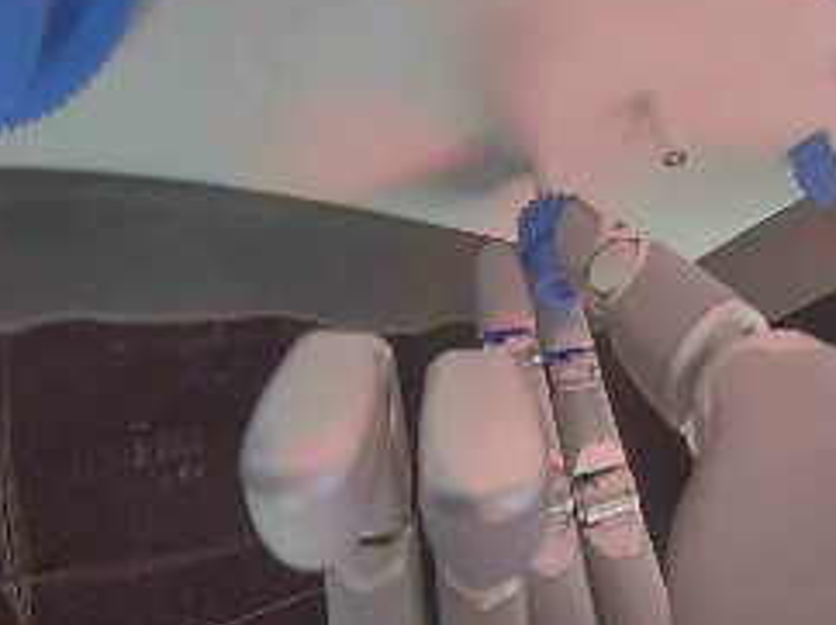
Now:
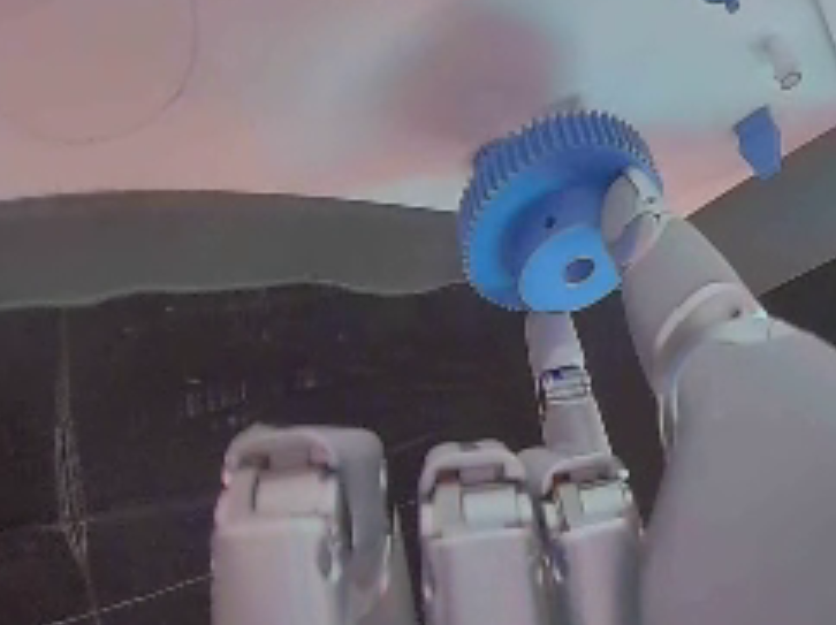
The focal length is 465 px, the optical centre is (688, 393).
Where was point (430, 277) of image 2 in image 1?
[423, 314]
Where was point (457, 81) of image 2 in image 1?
[515, 53]
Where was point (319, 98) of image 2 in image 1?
[328, 50]
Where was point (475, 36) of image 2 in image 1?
out of view
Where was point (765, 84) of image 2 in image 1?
[831, 105]
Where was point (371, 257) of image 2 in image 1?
[364, 285]
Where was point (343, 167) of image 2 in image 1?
[346, 161]
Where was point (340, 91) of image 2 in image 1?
[359, 43]
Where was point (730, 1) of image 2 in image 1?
out of view
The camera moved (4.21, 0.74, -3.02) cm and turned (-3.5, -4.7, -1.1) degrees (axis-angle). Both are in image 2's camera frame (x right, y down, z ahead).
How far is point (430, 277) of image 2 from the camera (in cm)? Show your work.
Match in image 1: (423, 314)
Lens distortion: too large to triangulate
Estimated depth ≈ 25.1 cm
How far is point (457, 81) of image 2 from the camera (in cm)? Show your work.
Match in image 1: (515, 53)
Lens distortion: too large to triangulate
Estimated depth ≈ 12.8 cm
